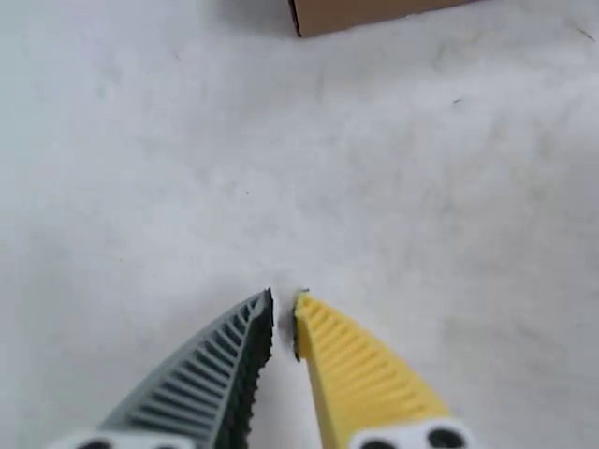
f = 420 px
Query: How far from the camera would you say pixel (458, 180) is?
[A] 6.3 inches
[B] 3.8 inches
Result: A
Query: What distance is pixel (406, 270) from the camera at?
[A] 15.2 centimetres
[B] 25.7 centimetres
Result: A
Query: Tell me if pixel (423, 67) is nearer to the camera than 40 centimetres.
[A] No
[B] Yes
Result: B
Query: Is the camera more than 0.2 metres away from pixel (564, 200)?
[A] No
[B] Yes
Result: A
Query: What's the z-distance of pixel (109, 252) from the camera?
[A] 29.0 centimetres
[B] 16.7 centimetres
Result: B
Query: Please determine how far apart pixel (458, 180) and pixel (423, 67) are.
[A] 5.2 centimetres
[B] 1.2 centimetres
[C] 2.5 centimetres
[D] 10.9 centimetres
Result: A
